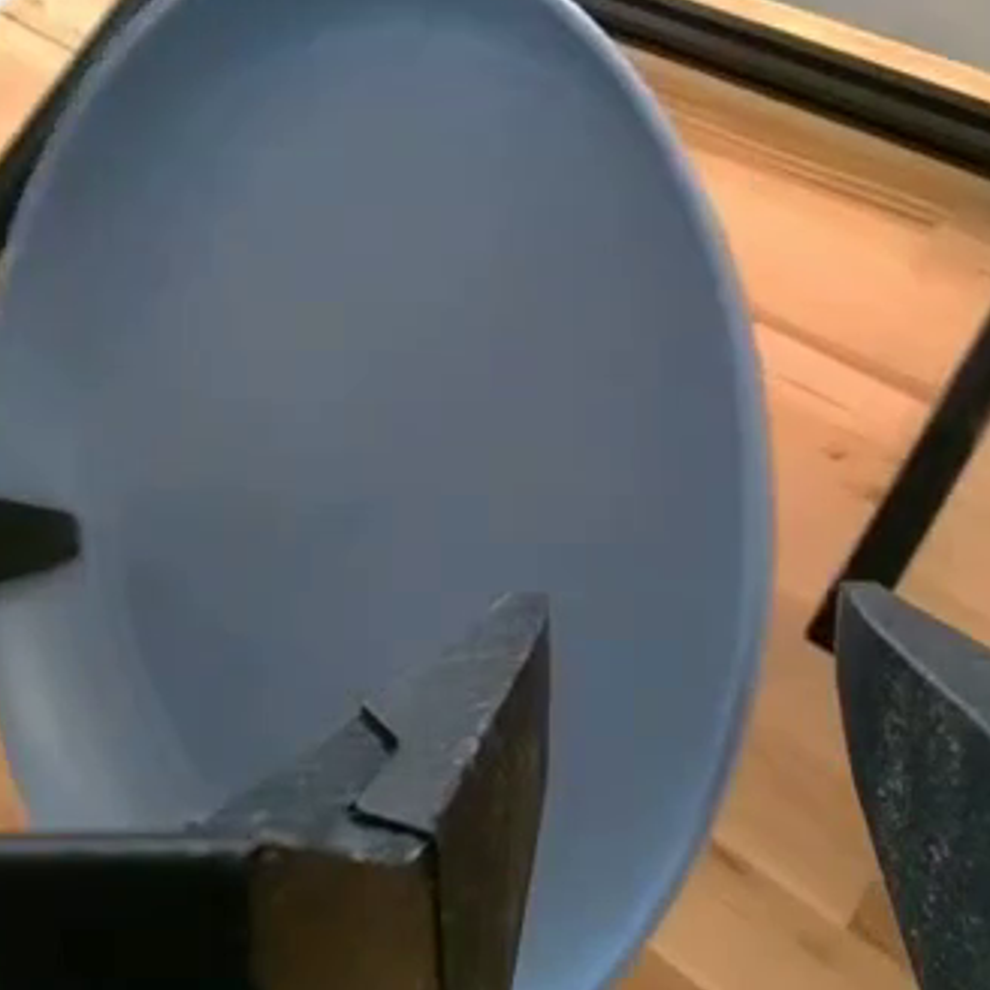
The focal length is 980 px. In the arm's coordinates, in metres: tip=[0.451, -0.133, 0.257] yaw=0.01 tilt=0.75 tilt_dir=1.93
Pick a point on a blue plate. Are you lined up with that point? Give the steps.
Blue plate: pixel (375, 381)
Where the gripper would land if lowered straight down: (738, 654)
Offset right in the image ≈ -0.072 m
Offset up in the image ≈ 0.058 m
Image right, in the arm's axes = (cos(yaw), sin(yaw)) = (cos(0.01), sin(0.01)) = (1.000, 0.010)
Image up, in the arm's axes = (-sin(yaw), cos(yaw)) = (-0.010, 1.000)
Move = offset right × image right + offset up × image up = -0.072 × (1.000, 0.010) + 0.058 × (-0.010, 1.000) = (-0.073, 0.057) m
Target = tip + move = (0.451, -0.133) + (-0.073, 0.057) = (0.378, -0.076) m
Length of the move = √((-0.073)² + 0.057²) = 0.093 m
Lined up (within 0.02 m)? 0.093 ≥ 0.02, so no
